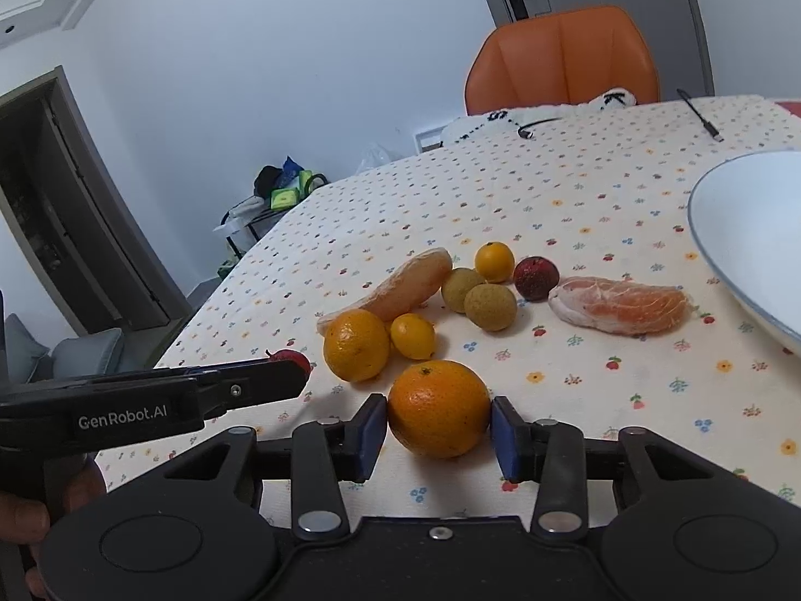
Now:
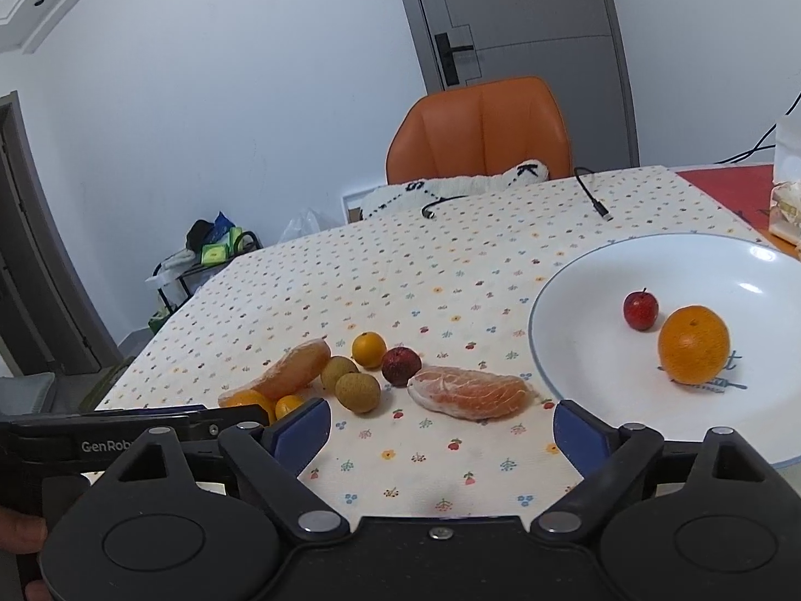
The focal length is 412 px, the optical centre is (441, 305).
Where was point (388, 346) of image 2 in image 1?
[517, 257]
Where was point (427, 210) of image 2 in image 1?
[523, 131]
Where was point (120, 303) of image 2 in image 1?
[188, 255]
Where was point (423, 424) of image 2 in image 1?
[572, 341]
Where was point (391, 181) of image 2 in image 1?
[471, 111]
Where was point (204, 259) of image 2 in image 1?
[274, 205]
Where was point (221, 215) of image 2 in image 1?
[289, 160]
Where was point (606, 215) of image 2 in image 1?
[717, 136]
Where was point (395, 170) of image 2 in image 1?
[475, 100]
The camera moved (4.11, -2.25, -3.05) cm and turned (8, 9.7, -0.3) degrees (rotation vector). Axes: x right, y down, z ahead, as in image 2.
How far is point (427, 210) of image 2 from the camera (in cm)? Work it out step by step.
Same point in image 1: (523, 131)
Lens distortion: too large to triangulate
Estimated depth ≈ 57.4 cm
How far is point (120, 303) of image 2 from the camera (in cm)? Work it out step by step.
Same point in image 1: (188, 255)
Lens distortion: too large to triangulate
Estimated depth ≈ 210.9 cm
